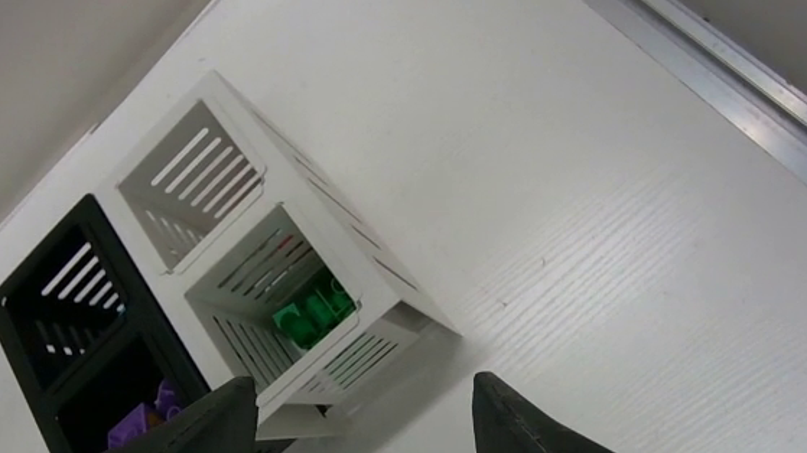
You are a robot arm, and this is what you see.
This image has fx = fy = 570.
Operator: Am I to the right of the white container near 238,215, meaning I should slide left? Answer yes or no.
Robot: yes
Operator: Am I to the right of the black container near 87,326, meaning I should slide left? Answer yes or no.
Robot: yes
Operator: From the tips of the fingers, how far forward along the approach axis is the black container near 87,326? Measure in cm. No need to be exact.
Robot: 18 cm
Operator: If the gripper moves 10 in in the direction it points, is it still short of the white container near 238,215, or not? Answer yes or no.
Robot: no
